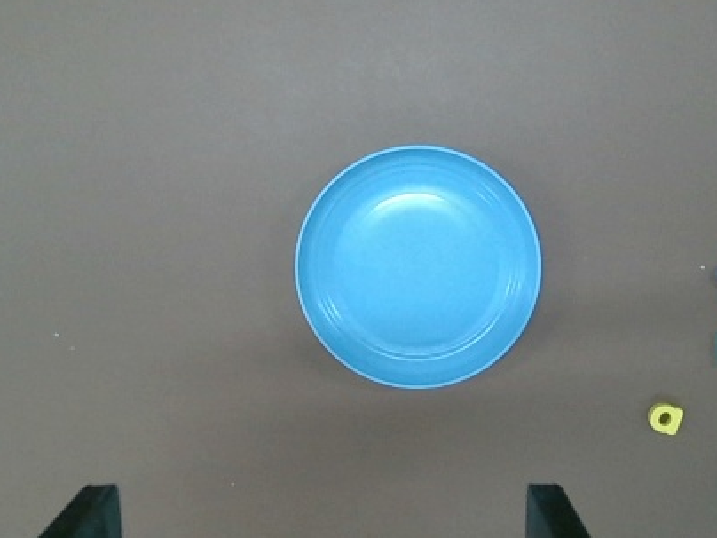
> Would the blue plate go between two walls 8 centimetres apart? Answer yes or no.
No
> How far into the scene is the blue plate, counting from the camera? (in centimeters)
57.2 centimetres
